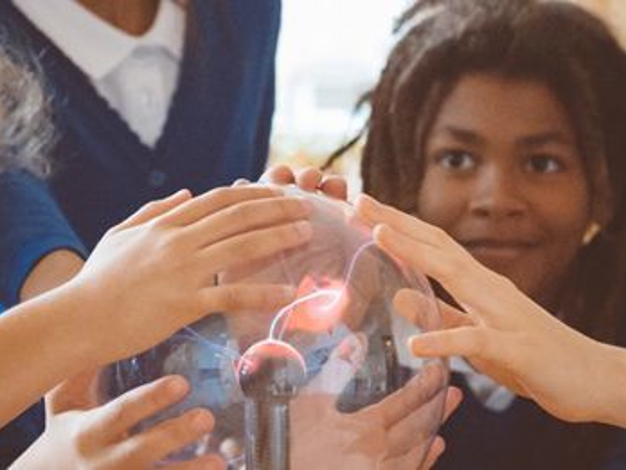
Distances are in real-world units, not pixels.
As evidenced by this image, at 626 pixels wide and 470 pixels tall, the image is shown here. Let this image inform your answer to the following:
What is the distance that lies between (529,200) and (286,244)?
0.51 meters

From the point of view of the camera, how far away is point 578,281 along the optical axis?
1.41m

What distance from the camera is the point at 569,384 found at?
0.93m

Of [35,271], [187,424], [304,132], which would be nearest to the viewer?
[187,424]

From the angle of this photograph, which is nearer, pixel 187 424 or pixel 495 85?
pixel 187 424

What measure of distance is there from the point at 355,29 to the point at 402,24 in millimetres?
2359

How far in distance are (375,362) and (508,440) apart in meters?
0.49

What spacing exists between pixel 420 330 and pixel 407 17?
648 millimetres

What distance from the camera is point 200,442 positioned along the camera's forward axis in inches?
34.2

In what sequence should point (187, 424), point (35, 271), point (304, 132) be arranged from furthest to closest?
point (304, 132) > point (35, 271) > point (187, 424)

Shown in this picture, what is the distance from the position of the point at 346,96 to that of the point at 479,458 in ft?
8.19

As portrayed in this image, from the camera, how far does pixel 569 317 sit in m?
1.39

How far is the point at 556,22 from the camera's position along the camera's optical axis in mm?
1423

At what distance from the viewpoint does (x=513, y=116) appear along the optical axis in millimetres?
1367

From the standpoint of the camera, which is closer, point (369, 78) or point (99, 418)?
point (99, 418)

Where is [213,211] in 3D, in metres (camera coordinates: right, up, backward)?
(-0.05, 0.01, -0.90)

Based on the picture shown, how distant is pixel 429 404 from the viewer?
0.91m

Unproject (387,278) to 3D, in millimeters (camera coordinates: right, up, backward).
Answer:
(36, -21, -903)

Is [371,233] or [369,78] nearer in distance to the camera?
[371,233]

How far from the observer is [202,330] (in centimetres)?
88

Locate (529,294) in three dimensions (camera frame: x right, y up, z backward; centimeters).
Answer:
(16, -4, -140)

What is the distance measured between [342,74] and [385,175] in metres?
2.39

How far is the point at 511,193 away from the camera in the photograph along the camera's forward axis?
1.35 metres
